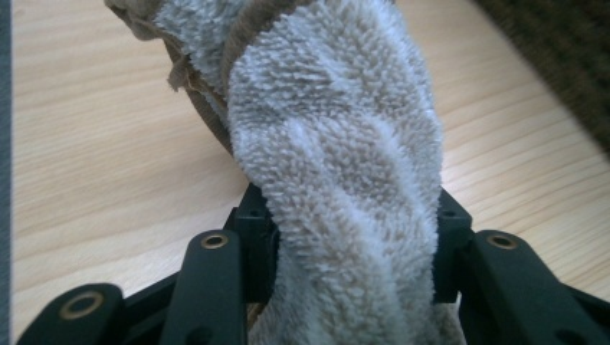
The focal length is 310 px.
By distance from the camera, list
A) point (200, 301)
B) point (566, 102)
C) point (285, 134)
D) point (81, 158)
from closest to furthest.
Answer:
point (200, 301) → point (285, 134) → point (81, 158) → point (566, 102)

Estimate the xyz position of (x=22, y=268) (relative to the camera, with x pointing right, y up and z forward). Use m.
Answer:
(-0.126, -0.043, 0.138)

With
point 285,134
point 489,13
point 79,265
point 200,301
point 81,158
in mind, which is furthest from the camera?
point 489,13

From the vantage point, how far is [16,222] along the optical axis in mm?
146

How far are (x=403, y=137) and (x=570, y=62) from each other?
16.4 centimetres

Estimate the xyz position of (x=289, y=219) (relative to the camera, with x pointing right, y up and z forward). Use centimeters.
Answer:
(-0.4, -1.1, 7.5)

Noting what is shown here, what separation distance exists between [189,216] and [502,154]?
6.68 inches

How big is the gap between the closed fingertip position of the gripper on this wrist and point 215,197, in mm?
69

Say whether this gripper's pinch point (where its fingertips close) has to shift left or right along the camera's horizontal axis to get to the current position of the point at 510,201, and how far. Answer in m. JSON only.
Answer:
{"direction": "right", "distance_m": 0.096}

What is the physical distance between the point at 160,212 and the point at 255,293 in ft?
0.306

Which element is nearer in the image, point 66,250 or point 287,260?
point 287,260

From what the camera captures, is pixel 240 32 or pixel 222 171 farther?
pixel 222 171

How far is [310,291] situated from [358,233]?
0.058 feet

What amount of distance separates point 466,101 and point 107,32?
23.0 centimetres

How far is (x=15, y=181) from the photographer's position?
0.155m

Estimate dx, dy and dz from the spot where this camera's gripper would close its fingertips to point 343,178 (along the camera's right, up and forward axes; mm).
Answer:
(-1, 6, -41)

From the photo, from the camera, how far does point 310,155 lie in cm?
7.3

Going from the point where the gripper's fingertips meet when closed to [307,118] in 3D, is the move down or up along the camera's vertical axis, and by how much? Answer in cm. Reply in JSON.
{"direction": "up", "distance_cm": 2.0}

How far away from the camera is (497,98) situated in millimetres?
188

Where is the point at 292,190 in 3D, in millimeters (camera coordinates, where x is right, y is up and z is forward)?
(-3, -4, 75)

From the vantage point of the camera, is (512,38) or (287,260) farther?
(512,38)

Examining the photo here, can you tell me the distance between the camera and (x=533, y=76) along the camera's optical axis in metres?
0.195

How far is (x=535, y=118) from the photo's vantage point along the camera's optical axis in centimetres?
18.2

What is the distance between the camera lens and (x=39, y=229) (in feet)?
0.477

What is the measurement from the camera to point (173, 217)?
15.0 centimetres

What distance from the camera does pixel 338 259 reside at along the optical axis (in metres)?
0.071

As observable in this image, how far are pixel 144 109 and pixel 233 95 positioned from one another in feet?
0.410
